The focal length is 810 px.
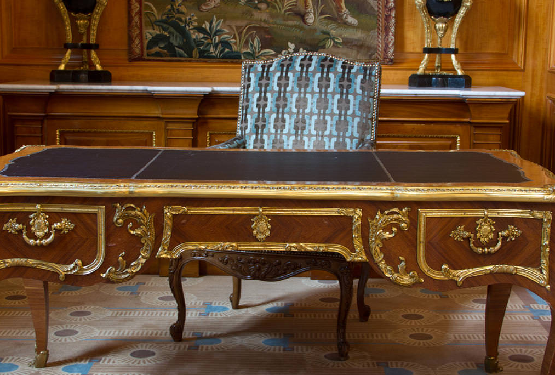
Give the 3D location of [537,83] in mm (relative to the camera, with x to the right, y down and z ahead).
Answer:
(1450, -583, 4525)

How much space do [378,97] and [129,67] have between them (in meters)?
1.79

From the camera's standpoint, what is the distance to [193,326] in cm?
336

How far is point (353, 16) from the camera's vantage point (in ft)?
14.8

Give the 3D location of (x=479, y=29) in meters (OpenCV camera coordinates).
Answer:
(1.13, -0.89, 4.56)

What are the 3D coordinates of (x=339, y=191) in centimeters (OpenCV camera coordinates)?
(16, 1, 213)

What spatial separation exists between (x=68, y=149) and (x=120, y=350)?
829mm

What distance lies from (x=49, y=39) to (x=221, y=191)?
2873 mm

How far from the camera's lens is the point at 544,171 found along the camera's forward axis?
2380mm

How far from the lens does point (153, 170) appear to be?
2357 mm

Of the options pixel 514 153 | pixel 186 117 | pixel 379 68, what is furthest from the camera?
pixel 186 117

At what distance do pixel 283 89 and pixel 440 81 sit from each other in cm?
117

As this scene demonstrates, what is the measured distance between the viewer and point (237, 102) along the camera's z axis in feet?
13.8

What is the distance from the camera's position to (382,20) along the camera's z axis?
14.8ft

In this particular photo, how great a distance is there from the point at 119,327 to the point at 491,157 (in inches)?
65.4

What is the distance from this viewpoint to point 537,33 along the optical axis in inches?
177

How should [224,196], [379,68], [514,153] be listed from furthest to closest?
[379,68]
[514,153]
[224,196]

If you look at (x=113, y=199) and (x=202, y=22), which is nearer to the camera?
(x=113, y=199)

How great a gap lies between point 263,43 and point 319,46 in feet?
1.02

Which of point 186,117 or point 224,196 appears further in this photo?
point 186,117

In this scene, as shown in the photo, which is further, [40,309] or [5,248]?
[40,309]

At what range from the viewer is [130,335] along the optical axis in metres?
3.25

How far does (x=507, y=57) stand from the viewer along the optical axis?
15.0 ft
